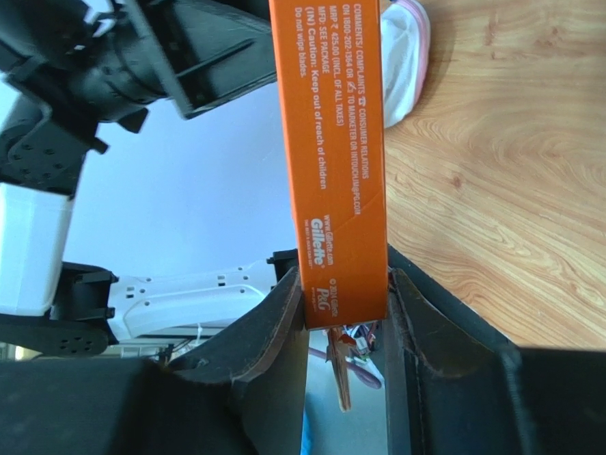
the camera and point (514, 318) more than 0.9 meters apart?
No.
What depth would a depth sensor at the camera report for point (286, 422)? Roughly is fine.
0.09 meters.
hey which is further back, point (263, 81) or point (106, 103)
Point (106, 103).
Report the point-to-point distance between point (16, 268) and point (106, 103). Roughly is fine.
0.20 meters.
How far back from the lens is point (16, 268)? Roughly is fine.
0.43 meters.
